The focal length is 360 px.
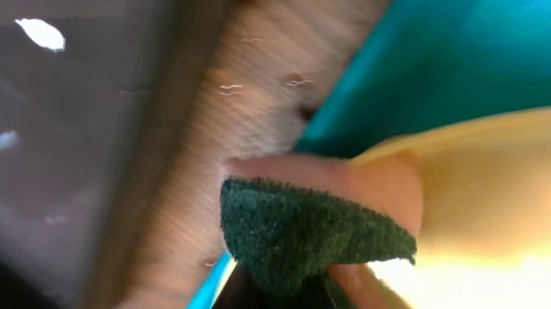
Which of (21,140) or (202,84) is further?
(21,140)

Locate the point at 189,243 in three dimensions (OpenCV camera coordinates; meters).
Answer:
(-0.032, 0.033, 0.136)

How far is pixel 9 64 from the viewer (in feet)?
0.435

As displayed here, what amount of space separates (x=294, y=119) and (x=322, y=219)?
0.118ft

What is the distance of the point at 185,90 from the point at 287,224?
0.058m

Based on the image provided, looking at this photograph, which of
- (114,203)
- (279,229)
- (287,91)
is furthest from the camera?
(114,203)

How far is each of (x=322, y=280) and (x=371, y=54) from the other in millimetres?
53

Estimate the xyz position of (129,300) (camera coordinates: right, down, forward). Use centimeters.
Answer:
(-6.6, 6.6, 16.2)

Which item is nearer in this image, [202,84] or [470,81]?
[470,81]

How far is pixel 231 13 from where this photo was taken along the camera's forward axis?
0.096 metres

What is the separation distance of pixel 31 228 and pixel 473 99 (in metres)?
0.185

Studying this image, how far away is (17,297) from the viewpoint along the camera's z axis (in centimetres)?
16.9

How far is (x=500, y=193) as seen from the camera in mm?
88

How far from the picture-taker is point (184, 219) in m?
0.132

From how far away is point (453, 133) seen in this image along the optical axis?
0.086 m

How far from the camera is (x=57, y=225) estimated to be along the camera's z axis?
0.516 ft

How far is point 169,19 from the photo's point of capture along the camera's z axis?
10.2cm

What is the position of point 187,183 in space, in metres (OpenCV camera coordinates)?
(-0.030, 0.010, 0.125)

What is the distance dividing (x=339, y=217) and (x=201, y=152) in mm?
58

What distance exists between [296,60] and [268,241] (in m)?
0.049

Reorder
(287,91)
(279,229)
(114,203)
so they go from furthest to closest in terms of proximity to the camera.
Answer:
(114,203) > (287,91) > (279,229)

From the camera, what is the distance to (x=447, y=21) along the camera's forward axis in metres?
0.077

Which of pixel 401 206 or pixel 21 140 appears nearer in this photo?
pixel 401 206
